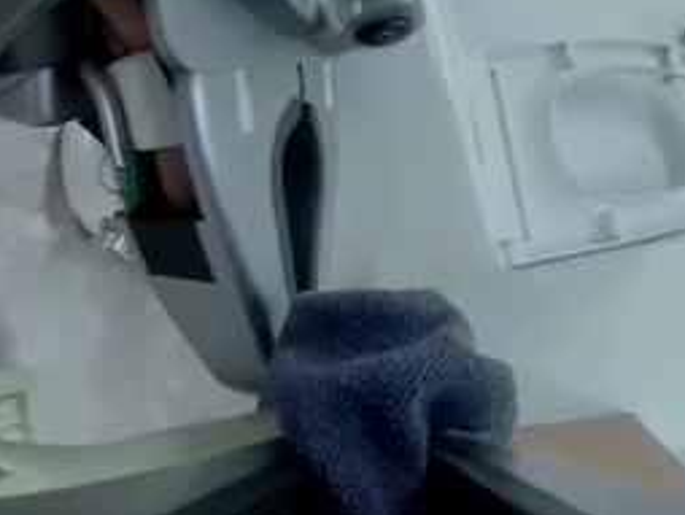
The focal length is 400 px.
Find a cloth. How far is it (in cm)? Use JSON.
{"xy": [373, 376], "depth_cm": 8.4}
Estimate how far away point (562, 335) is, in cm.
83.3
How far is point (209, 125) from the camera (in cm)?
6.9
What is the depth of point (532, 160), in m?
0.614
